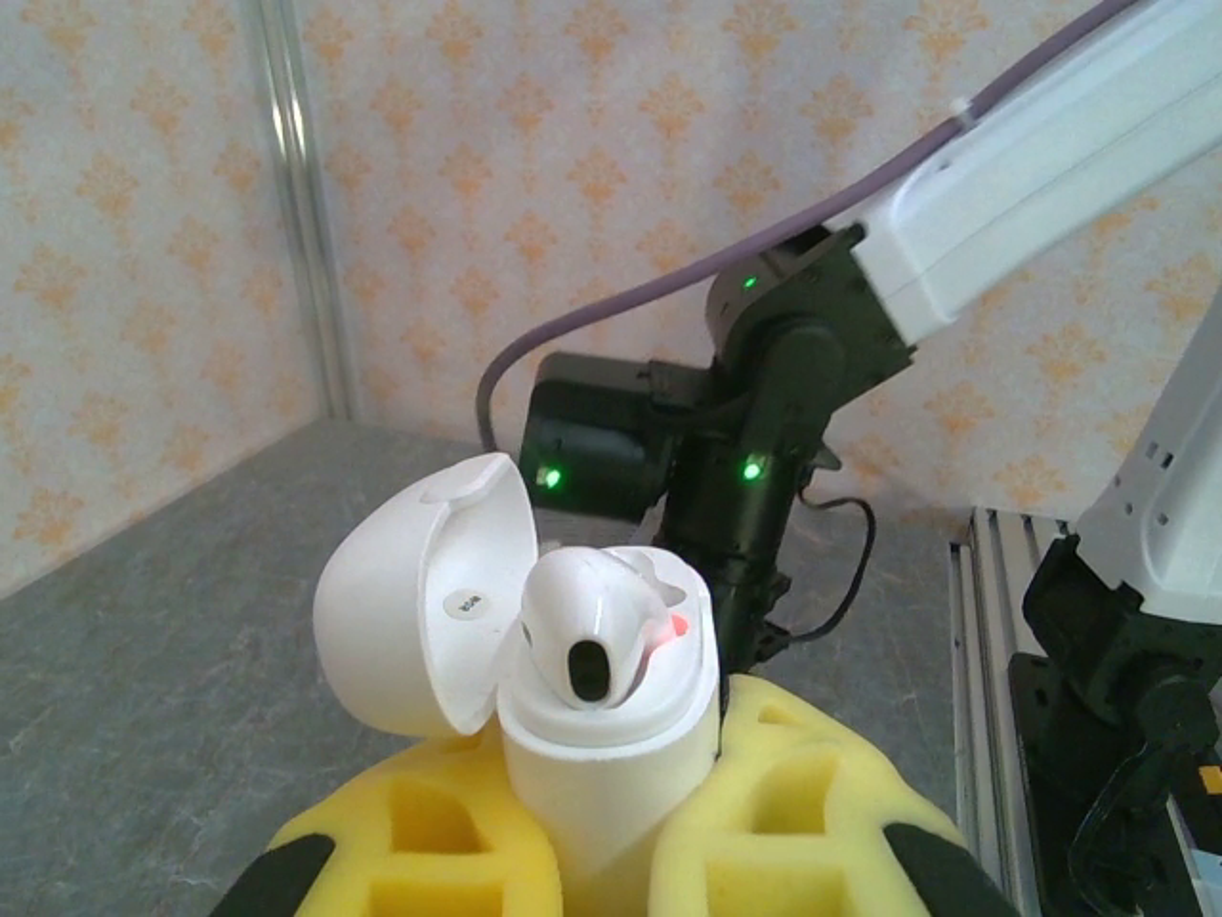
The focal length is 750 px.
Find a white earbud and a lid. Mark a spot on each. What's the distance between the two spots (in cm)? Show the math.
White earbud: at (592, 612), depth: about 6.5 cm
Lid: at (417, 600), depth: about 6.4 cm
Difference in the image plane: about 1.5 cm
Depth difference = 6.5 - 6.4 = 0.1 cm
Distance = sqrt(difference in the image plane^2 + depth difference^2) = sqrt(1.5^2 + 0.1^2) = 1.5 cm
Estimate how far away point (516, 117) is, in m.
0.71
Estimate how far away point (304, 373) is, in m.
0.89
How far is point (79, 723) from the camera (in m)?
0.48
